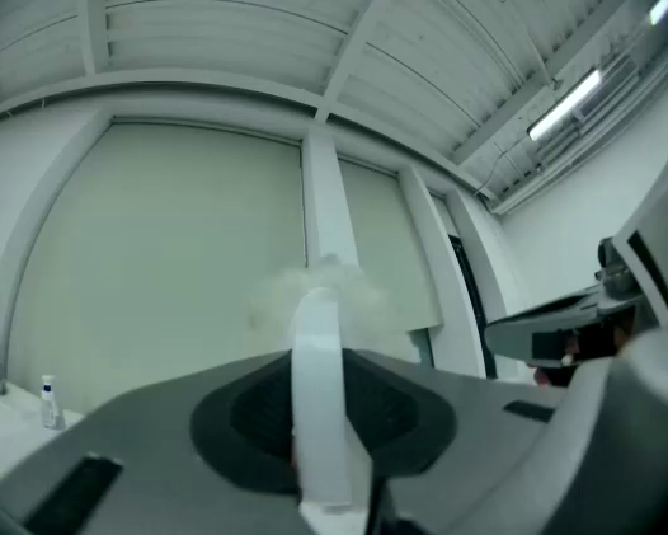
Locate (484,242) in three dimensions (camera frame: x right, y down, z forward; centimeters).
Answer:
(167.8, -26.2, 182.8)

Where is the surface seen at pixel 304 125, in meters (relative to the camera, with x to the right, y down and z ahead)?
(-0.215, -1.072, 1.215)

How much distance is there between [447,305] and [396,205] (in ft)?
3.001

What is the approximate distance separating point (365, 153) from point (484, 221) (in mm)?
1866

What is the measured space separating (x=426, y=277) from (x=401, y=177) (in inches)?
40.93

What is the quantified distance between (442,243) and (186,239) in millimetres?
1638

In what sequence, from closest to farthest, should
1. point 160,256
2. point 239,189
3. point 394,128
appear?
point 160,256 < point 239,189 < point 394,128

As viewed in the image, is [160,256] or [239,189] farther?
[239,189]

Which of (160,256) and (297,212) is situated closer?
(160,256)

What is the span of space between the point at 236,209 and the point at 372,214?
93.1cm

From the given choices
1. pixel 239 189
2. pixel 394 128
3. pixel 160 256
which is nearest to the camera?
pixel 160 256

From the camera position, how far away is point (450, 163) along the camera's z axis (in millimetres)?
1804

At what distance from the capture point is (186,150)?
872 millimetres

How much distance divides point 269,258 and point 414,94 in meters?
1.837

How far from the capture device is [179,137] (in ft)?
2.875

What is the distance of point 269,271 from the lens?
871 millimetres

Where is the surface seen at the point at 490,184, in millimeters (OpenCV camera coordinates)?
(2485, -1257, 2397)

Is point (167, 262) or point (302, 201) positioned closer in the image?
point (167, 262)

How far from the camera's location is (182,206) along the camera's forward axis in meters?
0.766

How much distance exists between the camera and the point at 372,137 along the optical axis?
60.56 inches

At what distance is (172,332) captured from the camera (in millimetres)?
581

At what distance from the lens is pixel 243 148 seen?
42.48 inches

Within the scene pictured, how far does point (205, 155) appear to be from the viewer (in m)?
0.923
